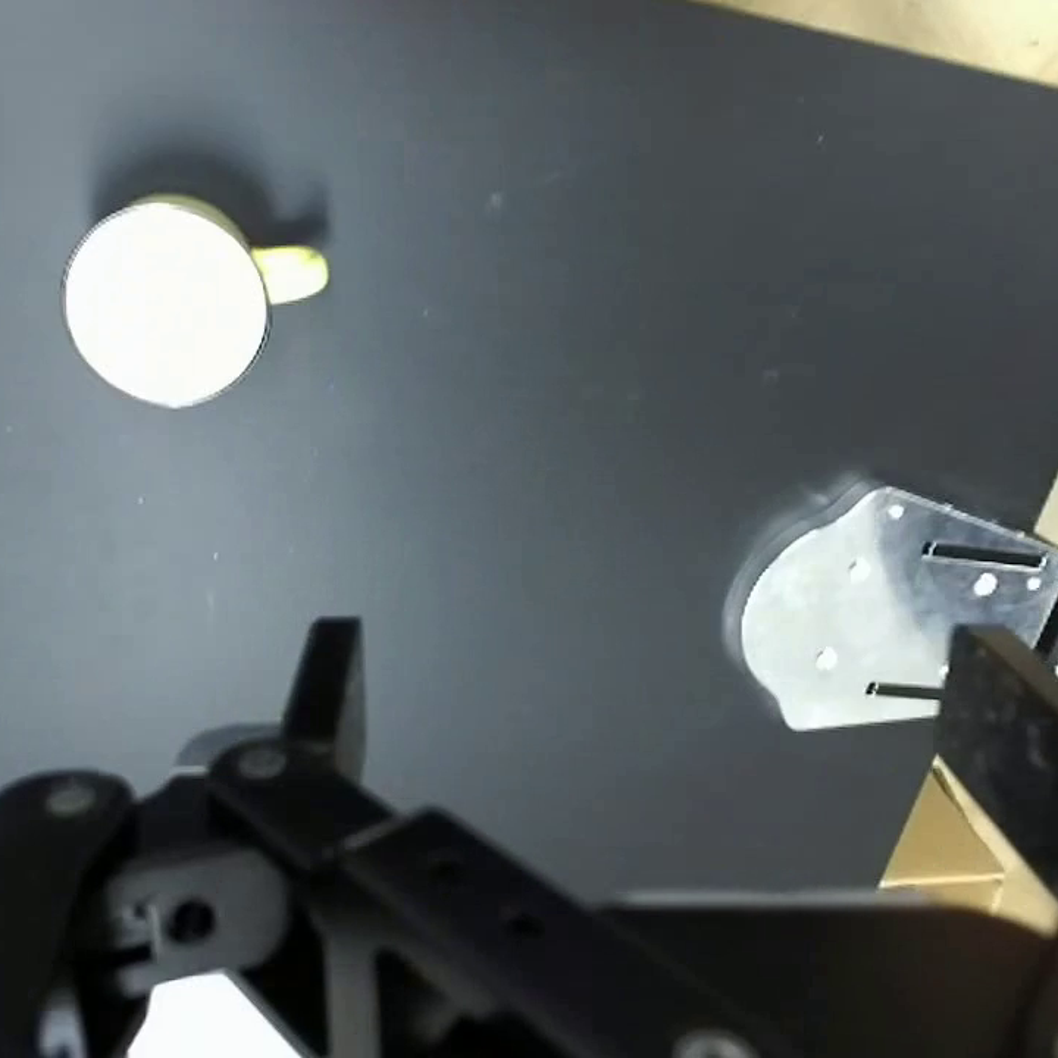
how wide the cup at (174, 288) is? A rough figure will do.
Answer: About 0.09 m.
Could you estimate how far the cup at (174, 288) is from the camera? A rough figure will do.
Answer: I'd say 0.51 m.
